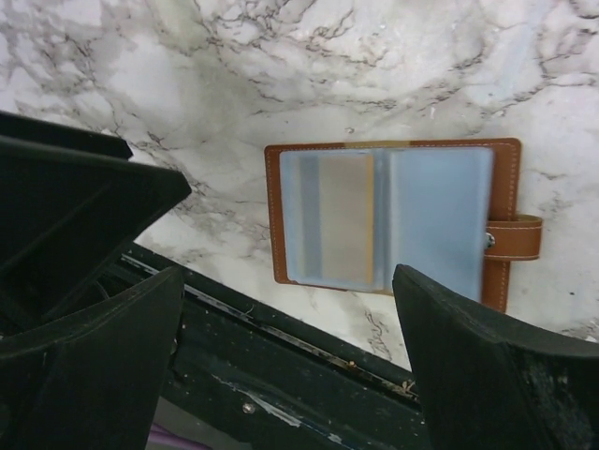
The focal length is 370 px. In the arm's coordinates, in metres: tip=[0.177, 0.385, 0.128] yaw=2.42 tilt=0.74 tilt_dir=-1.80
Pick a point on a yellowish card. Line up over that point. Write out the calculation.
Yellowish card: pixel (344, 217)
Spot straight below the gripper: (353, 224)
Offset right in the image ≈ -0.006 m
Offset up in the image ≈ 0.004 m
Image right, in the arm's axes = (cos(yaw), sin(yaw)) = (cos(2.42), sin(2.42)) = (-0.751, 0.661)
Image up, in the arm's axes = (-sin(yaw), cos(yaw)) = (-0.661, -0.751)
Move = offset right × image right + offset up × image up = -0.006 × (-0.751, 0.661) + 0.004 × (-0.661, -0.751) = (0.002, -0.007) m
New position = tip + move = (0.177, 0.385) + (0.002, -0.007) = (0.179, 0.378) m
Length of the move = √(0.002² + (-0.007)²) = 0.007 m
Lined up before the move (within 0.02 m)? 0.007 < 0.02, so yes
